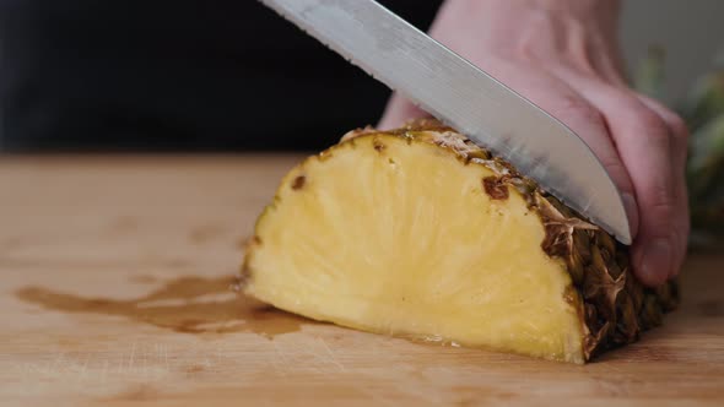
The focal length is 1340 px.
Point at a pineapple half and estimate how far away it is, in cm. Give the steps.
Pixel: (443, 249)
Edges: (266, 209), (671, 304)
Span in the image = √((671 − 266)² + (304 − 209)²) = 416 px
True span ≈ 13.5 cm
Distance = focal length × true span ÷ span in the image = 1340 × 13.5 ÷ 416 = 43.5 cm
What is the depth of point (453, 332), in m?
0.438
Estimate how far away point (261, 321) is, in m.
0.461
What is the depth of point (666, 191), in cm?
44.6
